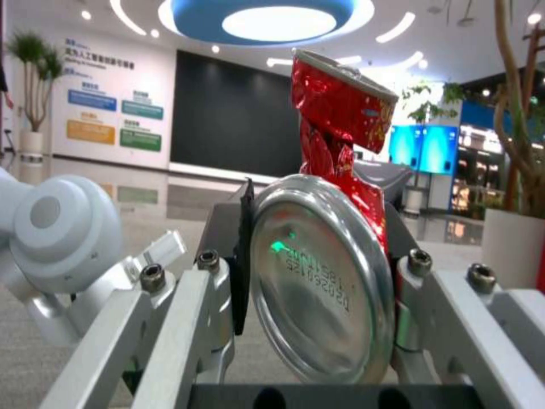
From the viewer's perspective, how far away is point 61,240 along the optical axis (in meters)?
0.256

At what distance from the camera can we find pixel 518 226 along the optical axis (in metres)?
1.526

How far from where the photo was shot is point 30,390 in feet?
2.479

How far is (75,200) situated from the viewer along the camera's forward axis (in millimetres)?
261

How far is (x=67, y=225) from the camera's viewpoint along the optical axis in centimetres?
25.6

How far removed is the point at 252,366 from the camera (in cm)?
102.6

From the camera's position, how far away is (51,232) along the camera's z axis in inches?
10.08

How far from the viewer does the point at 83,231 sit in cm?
26.3
